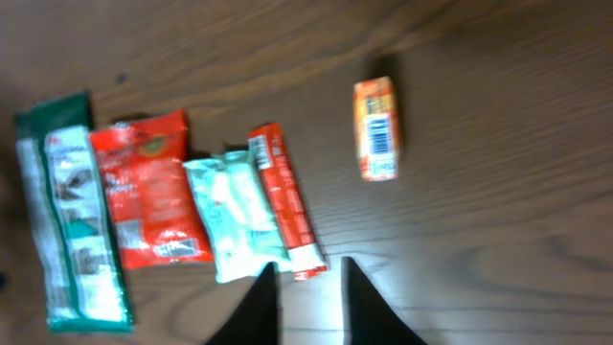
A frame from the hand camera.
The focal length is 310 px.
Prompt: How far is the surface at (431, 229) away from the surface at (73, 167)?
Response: 40.8 cm.

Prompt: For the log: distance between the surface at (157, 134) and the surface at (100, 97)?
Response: 10.6 cm.

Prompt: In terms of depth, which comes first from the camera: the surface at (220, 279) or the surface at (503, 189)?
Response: The surface at (503, 189).

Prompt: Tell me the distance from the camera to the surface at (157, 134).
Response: 33.4 cm.

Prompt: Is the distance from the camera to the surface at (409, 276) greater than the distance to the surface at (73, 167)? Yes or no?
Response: No.

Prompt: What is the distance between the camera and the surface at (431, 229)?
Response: 27.2 cm.

